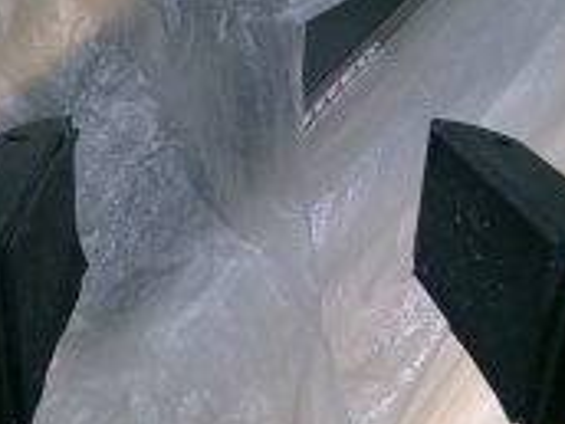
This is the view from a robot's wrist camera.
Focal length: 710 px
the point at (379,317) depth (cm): 20.2
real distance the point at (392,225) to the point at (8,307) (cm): 15.1
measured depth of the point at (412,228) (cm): 21.3
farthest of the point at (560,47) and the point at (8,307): point at (560,47)
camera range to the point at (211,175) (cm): 19.0
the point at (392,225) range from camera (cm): 21.1
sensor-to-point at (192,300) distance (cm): 18.7
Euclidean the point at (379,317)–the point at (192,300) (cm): 5.2
